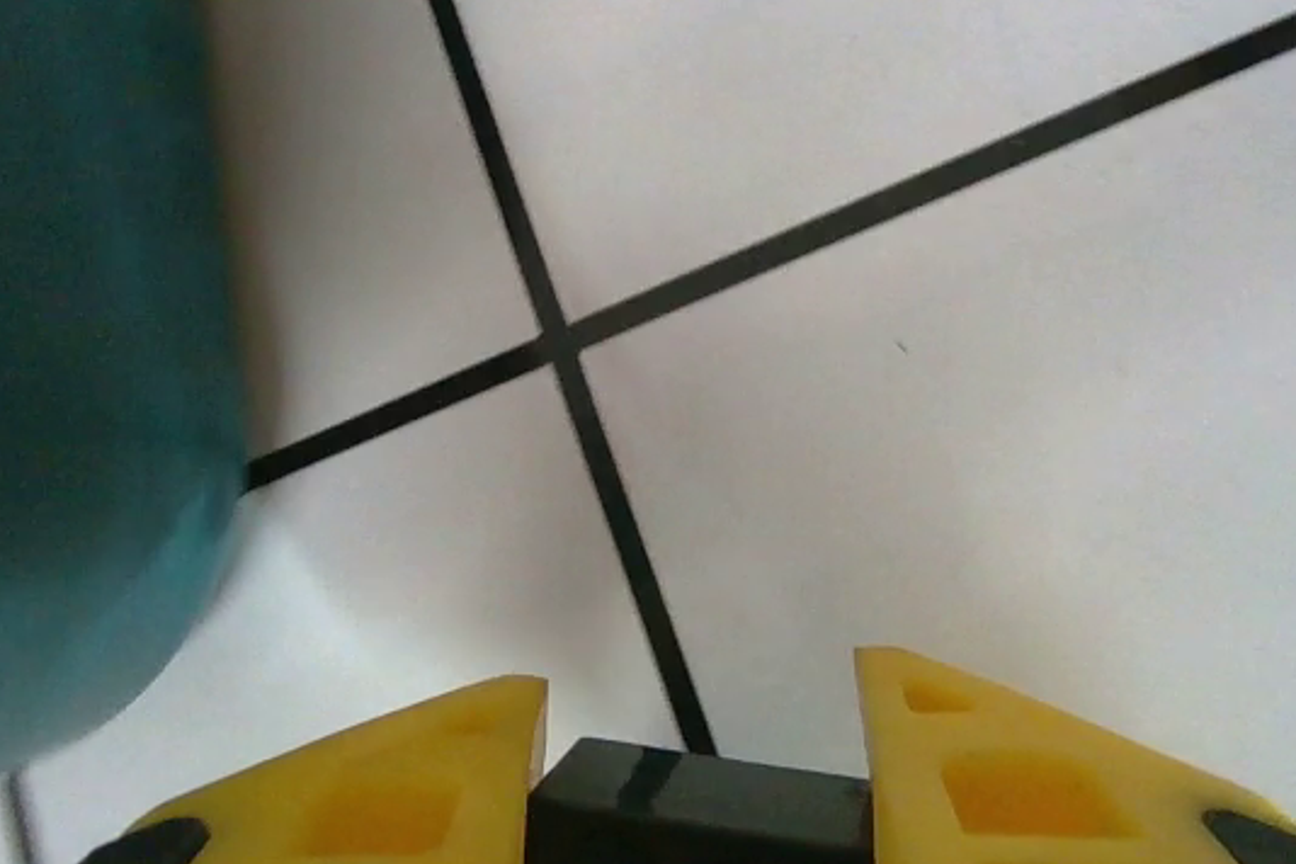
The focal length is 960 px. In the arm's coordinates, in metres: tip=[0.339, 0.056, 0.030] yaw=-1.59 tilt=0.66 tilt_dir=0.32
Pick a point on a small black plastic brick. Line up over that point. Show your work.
Small black plastic brick: pixel (695, 819)
Spot straight below the gripper: (690, 716)
Offset right in the image: about 0.005 m
Offset up in the image: about -0.003 m
Image right, in the arm's axes = (cos(yaw), sin(yaw)) = (cos(-1.59), sin(-1.59)) = (-0.019, -1.000)
Image up, in the arm's axes = (-sin(yaw), cos(yaw)) = (1.000, -0.019)
Move = offset right * image right + offset up * image up = 0.005 * (-0.019, -1.000) + (-0.003) * (1.000, -0.019) = (-0.003, -0.005) m
Target = tip + move = (0.339, 0.056) + (-0.003, -0.005) = (0.336, 0.051) m
Distance to move = sqrt((-0.003)^2 + (-0.005)^2) = 0.006 m
Already lined up (within 0.02 m)? 0.006 < 0.02, so yes
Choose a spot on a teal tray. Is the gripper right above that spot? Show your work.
Teal tray: pixel (40, 256)
Spot straight below the gripper: (690, 716)
Offset right in the image: about -0.058 m
Offset up in the image: about 0.046 m
Image right, in the arm's axes = (cos(yaw), sin(yaw)) = (cos(-1.59), sin(-1.59)) = (-0.019, -1.000)
Image up, in the arm's axes = (-sin(yaw), cos(yaw)) = (1.000, -0.019)
Move = offset right * image right + offset up * image up = -0.058 * (-0.019, -1.000) + 0.046 * (1.000, -0.019) = (0.047, 0.057) m
Target = tip + move = (0.339, 0.056) + (0.047, 0.057) = (0.386, 0.113) m
Distance to move = sqrt(0.047^2 + 0.057^2) = 0.074 m
Lined up (within 0.02 m)? 0.074 >= 0.02, so no
